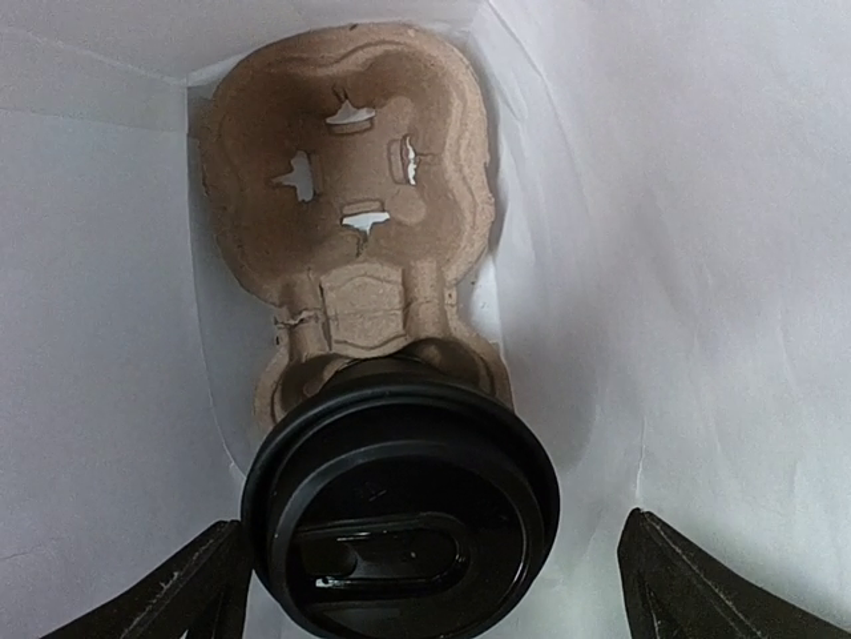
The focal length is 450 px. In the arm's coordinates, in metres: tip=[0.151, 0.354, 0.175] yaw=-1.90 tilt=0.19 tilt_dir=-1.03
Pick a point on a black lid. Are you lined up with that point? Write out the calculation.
Black lid: pixel (400, 502)
Where the gripper would land: (426, 507)
Error right in the image ~ -0.007 m
Error up in the image ~ 0.001 m
Image right, in the arm's axes = (cos(yaw), sin(yaw)) = (cos(-1.90), sin(-1.90)) = (-0.323, -0.946)
Image up, in the arm's axes = (-sin(yaw), cos(yaw)) = (0.946, -0.323)
Move = error right * image right + error up * image up = -0.007 * (-0.323, -0.946) + 0.001 * (0.946, -0.323) = (0.003, 0.006) m
New position = tip + move = (0.151, 0.354) + (0.003, 0.006) = (0.154, 0.360) m
Length of the move = sqrt(0.003**2 + 0.006**2) = 0.007 m
Lined up (within 0.02 m)? 0.007 < 0.02, so yes
